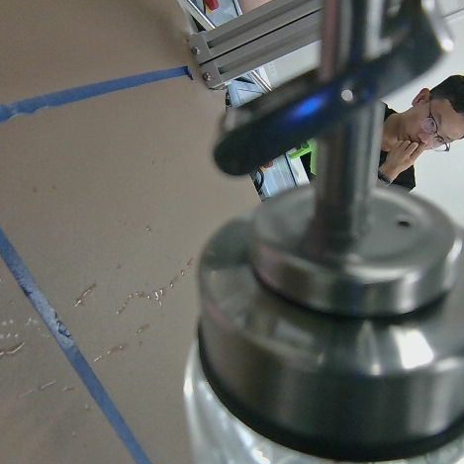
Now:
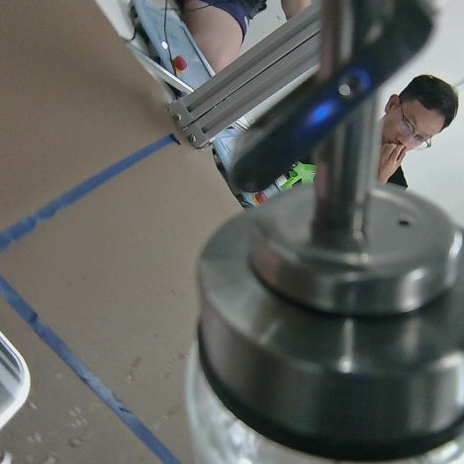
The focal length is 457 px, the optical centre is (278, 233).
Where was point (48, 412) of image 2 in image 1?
out of view
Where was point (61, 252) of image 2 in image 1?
[33, 153]
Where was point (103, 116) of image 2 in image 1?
[115, 26]
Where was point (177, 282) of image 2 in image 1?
[155, 218]
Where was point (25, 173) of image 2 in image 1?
[11, 59]
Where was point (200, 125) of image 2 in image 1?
[217, 64]
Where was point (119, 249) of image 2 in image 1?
[99, 168]
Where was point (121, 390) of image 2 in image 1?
[65, 312]
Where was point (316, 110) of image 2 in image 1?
moved
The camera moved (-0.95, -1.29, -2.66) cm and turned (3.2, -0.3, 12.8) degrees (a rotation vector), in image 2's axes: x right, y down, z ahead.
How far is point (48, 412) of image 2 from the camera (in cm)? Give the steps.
In image 1: out of view, so can't triangulate
Estimated depth ≈ 26.2 cm
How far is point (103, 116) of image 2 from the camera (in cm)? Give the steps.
In image 1: (115, 26)
Lens distortion: small
With the camera's turn undone = (115, 26) rotated by (-3.2, 0.3, -12.8) degrees = (83, 96)
Shift in x = 83 - 103 = -20 px
Pixels from centre = 83 - 278 = -195 px
Depth = (focal length * move right - pixels from centre * move ahead) / shift = (457 * (-0.95) - (-195) * (-2.66)) / (-20) = (-434.15 - 518.7) / (-20) = -952.85 / (-20) = 47.6 cm
